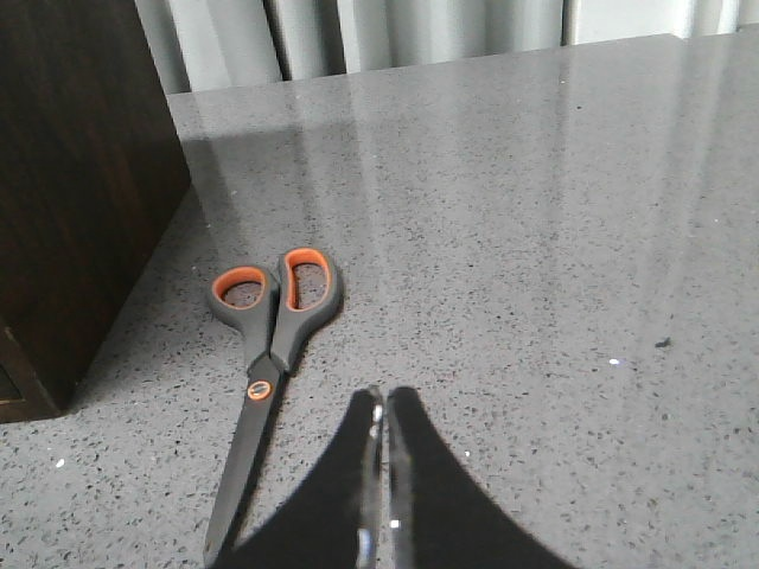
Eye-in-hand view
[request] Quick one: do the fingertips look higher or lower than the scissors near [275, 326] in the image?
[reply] Lower.
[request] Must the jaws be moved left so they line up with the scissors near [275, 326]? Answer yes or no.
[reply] Yes.
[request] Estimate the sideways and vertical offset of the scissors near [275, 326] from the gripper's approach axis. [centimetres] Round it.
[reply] 5 cm to the left and 6 cm down.
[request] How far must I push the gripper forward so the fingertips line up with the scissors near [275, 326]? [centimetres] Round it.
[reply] Approximately 17 cm.
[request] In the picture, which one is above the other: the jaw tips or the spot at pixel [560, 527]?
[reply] The jaw tips.
